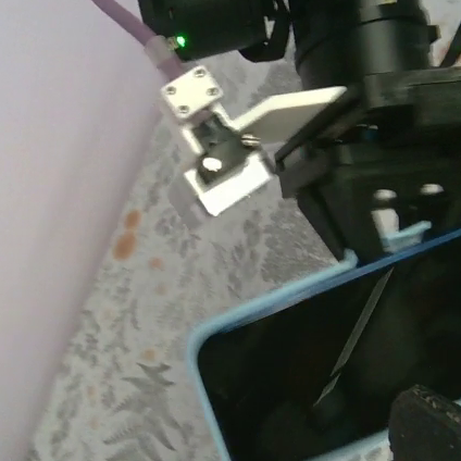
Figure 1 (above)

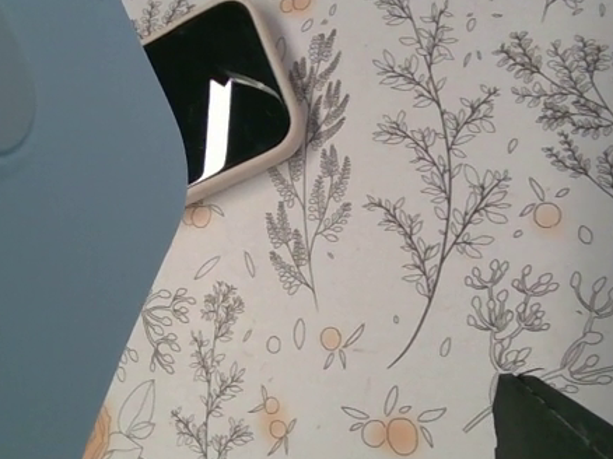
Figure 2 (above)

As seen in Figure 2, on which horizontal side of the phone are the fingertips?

Right.

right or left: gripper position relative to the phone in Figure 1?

Left.

